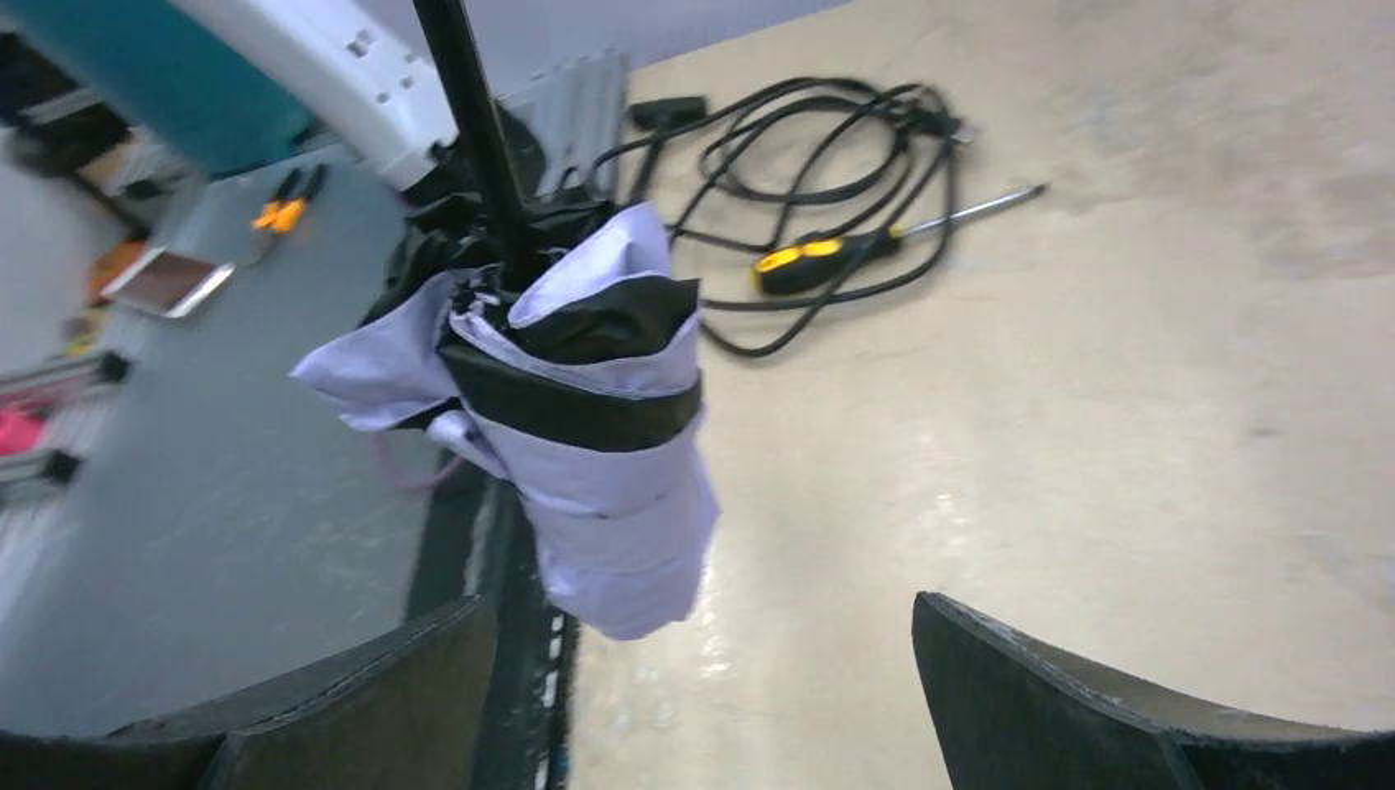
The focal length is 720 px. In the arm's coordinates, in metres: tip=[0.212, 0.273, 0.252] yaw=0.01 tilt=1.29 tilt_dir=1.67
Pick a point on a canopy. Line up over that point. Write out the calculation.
Canopy: at (578, 446)
Going straight down, the gripper lands at: (850, 722)
Gap right in the image ≈ -0.032 m
Gap up in the image ≈ 0.036 m
Image right, in the arm's axes = (cos(yaw), sin(yaw)) = (cos(0.01), sin(0.01)) = (1.000, 0.010)
Image up, in the arm's axes = (-sin(yaw), cos(yaw)) = (-0.010, 1.000)
Move = gap right * image right + gap up * image up = -0.032 * (1.000, 0.010) + 0.036 * (-0.010, 1.000) = (-0.032, 0.036) m
New position = tip + move = (0.212, 0.273) + (-0.032, 0.036) = (0.180, 0.309) m
Length of the move = sqrt((-0.032)^2 + 0.036^2) = 0.048 m
Lined up to begin with (within 0.02 m)? 0.048 >= 0.02, so no
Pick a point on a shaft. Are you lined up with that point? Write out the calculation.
Shaft: at (468, 116)
Going straight down, the gripper lands at: (850, 722)
Gap right in the image ≈ -0.033 m
Gap up in the image ≈ 0.087 m
Image right, in the arm's axes = (cos(yaw), sin(yaw)) = (cos(0.01), sin(0.01)) = (1.000, 0.010)
Image up, in the arm's axes = (-sin(yaw), cos(yaw)) = (-0.010, 1.000)
Move = gap right * image right + gap up * image up = -0.033 * (1.000, 0.010) + 0.087 * (-0.010, 1.000) = (-0.034, 0.087) m
New position = tip + move = (0.212, 0.273) + (-0.034, 0.087) = (0.178, 0.360) m
Length of the move = sqrt((-0.034)^2 + 0.087^2) = 0.093 m
Lined up (within 0.02 m)? 0.093 >= 0.02, so no
